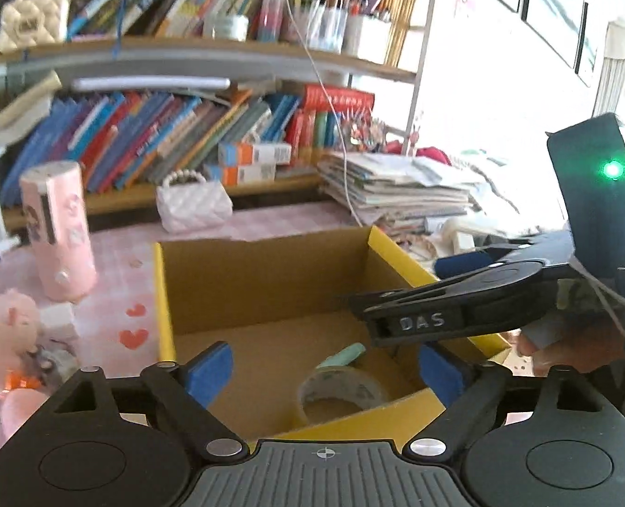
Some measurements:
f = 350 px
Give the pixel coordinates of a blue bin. can't see any blue bin
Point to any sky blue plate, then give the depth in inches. can't see any sky blue plate
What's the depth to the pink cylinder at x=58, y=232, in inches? 12.6 in
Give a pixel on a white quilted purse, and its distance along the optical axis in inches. x=193, y=206, 21.5 in
